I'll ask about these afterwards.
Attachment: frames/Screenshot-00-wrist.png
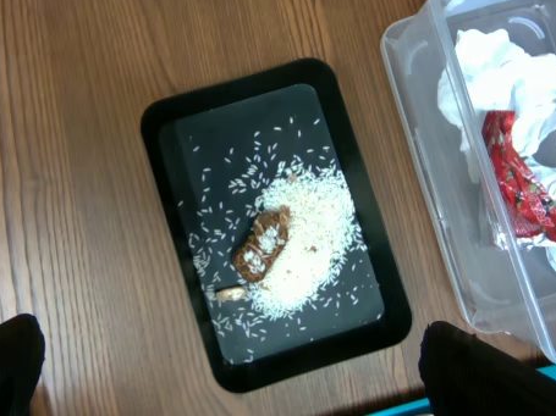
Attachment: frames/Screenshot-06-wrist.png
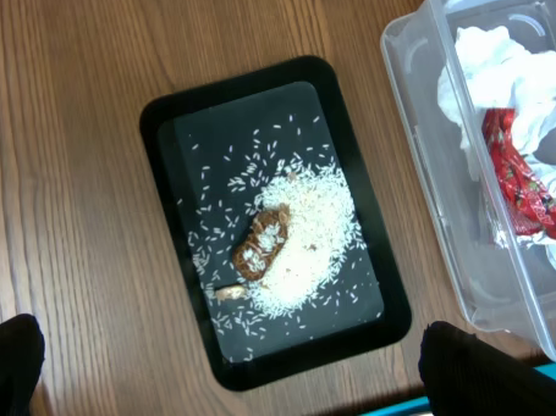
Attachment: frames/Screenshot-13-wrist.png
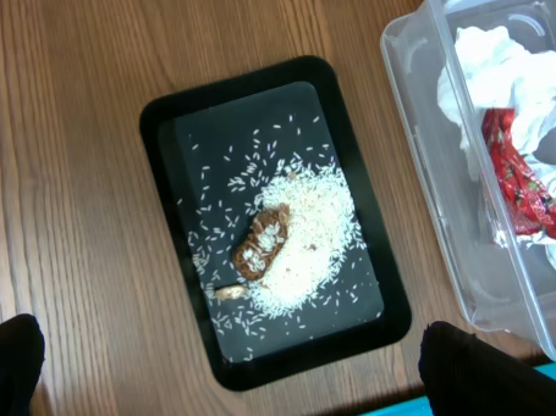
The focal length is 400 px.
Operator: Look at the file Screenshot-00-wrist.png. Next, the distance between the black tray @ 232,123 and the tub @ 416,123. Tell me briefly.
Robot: roughly 0.185 metres
